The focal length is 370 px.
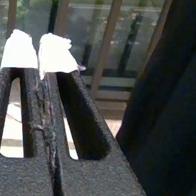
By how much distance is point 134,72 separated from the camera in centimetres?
114.8

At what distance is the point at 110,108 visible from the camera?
1170 mm

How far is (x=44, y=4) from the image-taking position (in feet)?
2.980

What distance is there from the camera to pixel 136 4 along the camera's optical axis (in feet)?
3.148

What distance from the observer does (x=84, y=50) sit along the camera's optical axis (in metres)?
1.044

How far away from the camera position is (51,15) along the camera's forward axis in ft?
3.072

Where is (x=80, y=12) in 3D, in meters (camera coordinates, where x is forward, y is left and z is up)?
(0.945, 0.046, 0.218)

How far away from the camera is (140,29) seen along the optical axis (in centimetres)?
102.5

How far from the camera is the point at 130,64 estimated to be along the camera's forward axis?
111.7cm

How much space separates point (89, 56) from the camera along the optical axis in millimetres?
1064
